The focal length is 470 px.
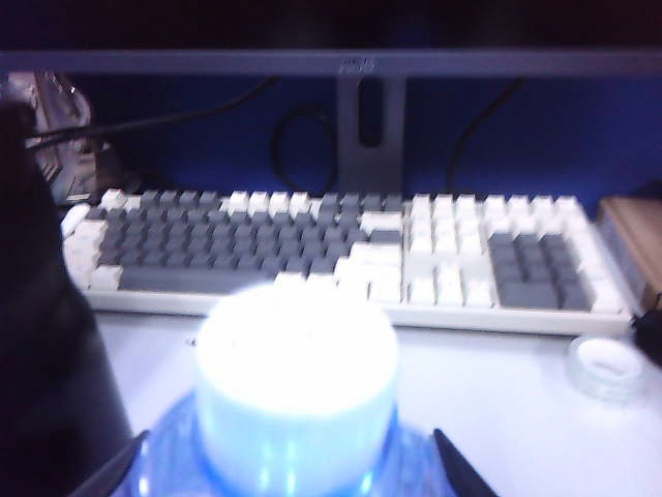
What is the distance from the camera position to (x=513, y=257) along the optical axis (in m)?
0.35

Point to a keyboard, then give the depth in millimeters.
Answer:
[310, 249], 371 millimeters

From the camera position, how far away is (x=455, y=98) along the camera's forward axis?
1.470ft

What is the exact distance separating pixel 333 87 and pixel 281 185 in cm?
12.7

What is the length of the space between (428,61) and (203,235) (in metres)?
0.22

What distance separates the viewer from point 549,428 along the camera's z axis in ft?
0.89

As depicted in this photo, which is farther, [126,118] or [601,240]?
[126,118]

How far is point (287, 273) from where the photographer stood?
352 millimetres

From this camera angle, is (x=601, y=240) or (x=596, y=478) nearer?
(x=596, y=478)

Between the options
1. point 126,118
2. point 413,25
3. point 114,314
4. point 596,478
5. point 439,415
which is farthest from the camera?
point 126,118

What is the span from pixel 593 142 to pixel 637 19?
17.1 centimetres

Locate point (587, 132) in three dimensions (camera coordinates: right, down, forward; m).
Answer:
(0.235, -0.108, 0.445)

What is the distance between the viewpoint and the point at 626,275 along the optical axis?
1.288ft

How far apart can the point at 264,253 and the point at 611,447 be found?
0.26m

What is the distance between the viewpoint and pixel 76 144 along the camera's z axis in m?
0.46

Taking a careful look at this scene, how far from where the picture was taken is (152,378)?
31.8 centimetres

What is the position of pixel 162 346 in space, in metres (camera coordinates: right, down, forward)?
(-0.127, 0.073, 0.346)

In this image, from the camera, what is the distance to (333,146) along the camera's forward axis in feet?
1.57
